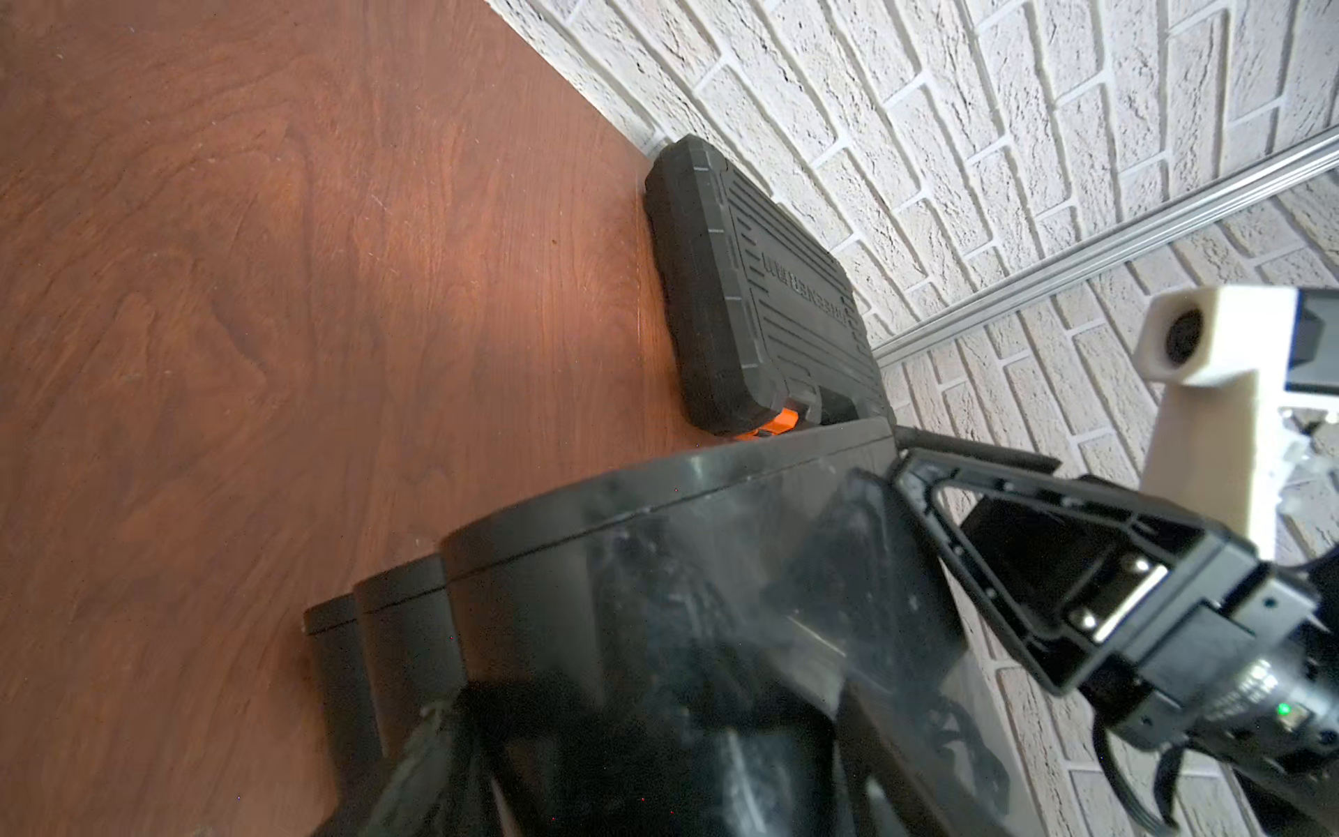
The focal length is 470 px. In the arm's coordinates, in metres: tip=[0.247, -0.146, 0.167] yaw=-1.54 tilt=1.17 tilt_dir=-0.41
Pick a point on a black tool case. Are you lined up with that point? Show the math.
Black tool case: pixel (764, 318)
Going straight down, the gripper lands at: (659, 698)
Offset right in the image: about 0.216 m
Offset up in the image: about 0.285 m
Image right, in the arm's axes = (cos(yaw), sin(yaw)) = (cos(-1.54), sin(-1.54)) = (0.031, -1.000)
Image up, in the arm's axes = (-sin(yaw), cos(yaw)) = (1.000, 0.031)
Move = offset right * image right + offset up * image up = 0.216 * (0.031, -1.000) + 0.285 * (1.000, 0.031) = (0.292, -0.207) m
New position = tip + move = (0.247, -0.146) + (0.292, -0.207) = (0.539, -0.353) m
Length of the move = sqrt(0.292^2 + (-0.207)^2) = 0.358 m
Lined up (within 0.02 m)? 0.358 >= 0.02, so no
